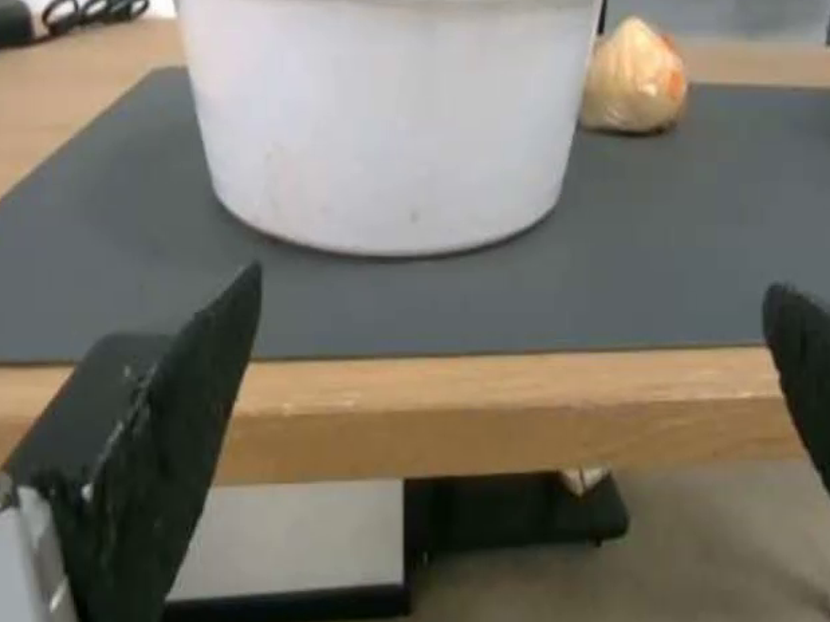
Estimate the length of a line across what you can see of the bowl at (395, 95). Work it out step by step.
Actual size ≈ 18.3 cm
Endpoints: (188, 70), (577, 117)
Apparent size = sqrt((577 - 188)^2 + (117 - 70)^2) = 392 px
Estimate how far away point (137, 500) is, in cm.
8.7
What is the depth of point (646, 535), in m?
1.31
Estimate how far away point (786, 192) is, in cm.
40.6
